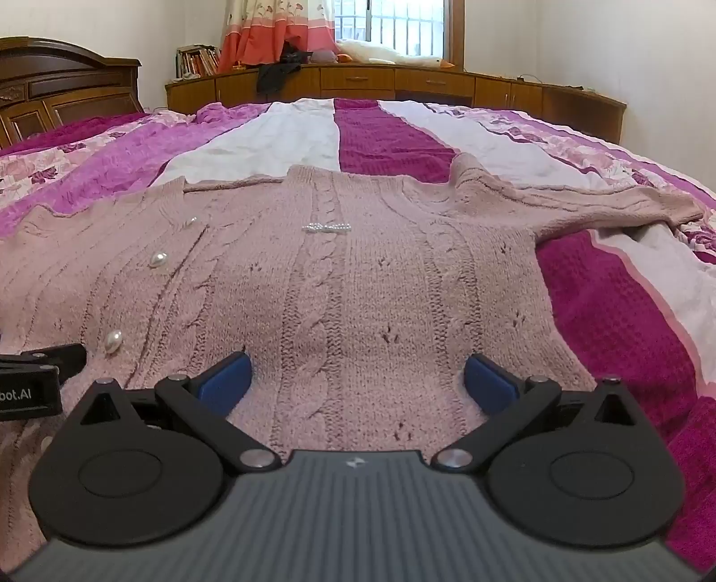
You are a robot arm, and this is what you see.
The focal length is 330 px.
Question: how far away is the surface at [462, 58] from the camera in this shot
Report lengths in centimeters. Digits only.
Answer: 234

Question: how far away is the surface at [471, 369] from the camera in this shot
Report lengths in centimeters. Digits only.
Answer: 12

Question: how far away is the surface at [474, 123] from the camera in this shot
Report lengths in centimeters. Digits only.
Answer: 79

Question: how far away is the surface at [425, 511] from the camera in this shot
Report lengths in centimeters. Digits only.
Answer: 4

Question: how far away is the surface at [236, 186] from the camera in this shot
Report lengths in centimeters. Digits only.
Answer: 36

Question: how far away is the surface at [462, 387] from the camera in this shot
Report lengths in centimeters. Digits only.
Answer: 13

